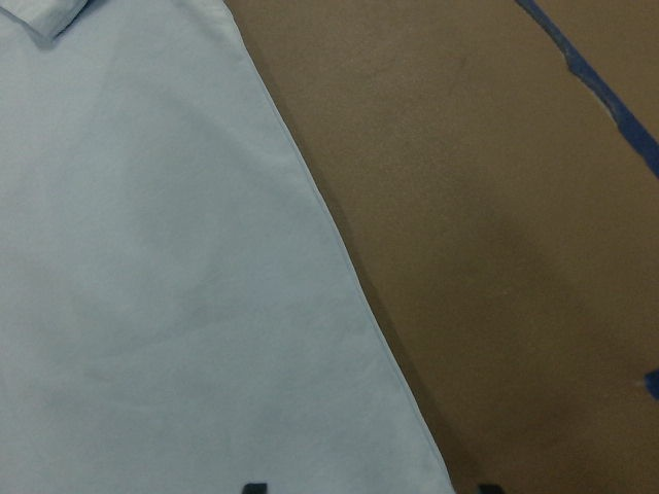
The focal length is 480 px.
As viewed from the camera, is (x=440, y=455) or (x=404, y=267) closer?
(x=440, y=455)

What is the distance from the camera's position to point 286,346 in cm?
21.8

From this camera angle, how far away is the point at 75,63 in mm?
316

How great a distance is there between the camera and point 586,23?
0.799ft

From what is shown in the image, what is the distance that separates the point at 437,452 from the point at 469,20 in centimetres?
22.0

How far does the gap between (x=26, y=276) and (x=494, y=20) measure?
293 millimetres

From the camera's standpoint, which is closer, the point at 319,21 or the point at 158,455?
the point at 158,455

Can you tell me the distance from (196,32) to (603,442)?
307mm

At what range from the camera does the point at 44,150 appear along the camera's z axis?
29.4cm

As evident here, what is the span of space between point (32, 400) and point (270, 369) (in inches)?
4.91

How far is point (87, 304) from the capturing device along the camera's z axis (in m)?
0.249

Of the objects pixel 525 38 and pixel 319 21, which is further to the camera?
pixel 319 21

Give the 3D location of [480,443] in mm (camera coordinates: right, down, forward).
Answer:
(59, 78, 188)

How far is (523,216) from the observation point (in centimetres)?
21.6

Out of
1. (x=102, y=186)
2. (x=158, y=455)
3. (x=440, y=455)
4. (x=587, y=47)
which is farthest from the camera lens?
(x=102, y=186)

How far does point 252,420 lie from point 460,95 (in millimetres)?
188

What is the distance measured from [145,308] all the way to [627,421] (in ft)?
0.713

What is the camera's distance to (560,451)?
0.181 m

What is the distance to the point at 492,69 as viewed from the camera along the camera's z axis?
9.69 inches

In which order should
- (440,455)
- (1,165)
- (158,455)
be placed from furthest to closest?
(1,165) > (158,455) > (440,455)

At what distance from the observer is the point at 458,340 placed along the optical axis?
20.3cm

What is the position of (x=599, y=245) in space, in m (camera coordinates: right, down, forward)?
(0.115, 0.000, 0.204)

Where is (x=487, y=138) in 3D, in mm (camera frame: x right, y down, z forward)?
(77, -52, 233)
